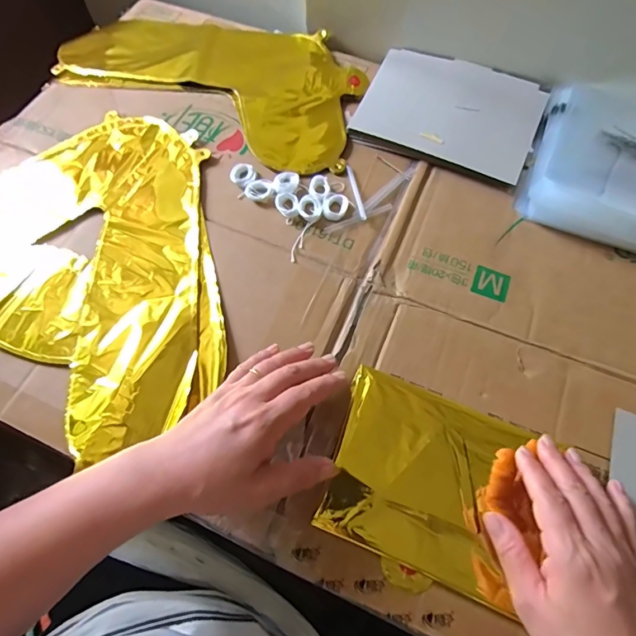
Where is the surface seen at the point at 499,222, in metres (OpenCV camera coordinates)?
(0.193, -0.102, 0.457)

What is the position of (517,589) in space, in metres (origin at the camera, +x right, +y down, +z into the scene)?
(0.127, 0.173, 0.274)

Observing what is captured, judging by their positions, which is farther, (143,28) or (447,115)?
(143,28)

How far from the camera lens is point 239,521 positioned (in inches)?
13.13

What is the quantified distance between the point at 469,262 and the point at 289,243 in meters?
0.182

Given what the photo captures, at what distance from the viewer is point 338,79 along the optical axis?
0.544 m

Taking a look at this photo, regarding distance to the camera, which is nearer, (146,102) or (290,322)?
(290,322)

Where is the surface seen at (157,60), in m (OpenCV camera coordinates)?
(-0.214, -0.344, 0.573)

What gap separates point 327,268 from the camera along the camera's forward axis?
426 millimetres

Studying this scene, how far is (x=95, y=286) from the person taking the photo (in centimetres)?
40.8

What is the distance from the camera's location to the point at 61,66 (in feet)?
1.875

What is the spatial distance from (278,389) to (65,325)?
0.221 metres

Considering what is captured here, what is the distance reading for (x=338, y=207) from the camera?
45.7 cm

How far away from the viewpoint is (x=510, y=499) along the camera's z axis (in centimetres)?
35.4

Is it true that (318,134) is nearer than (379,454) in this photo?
No

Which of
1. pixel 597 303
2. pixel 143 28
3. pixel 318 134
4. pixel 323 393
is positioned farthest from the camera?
pixel 143 28

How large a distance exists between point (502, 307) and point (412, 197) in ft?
0.508

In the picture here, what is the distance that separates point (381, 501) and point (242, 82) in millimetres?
514

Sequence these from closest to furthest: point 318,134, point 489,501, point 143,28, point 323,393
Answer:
1. point 323,393
2. point 489,501
3. point 318,134
4. point 143,28

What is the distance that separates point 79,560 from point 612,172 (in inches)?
23.72

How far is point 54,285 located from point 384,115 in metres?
0.408

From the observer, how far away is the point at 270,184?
463 millimetres

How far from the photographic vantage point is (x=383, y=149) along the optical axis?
50.1 cm
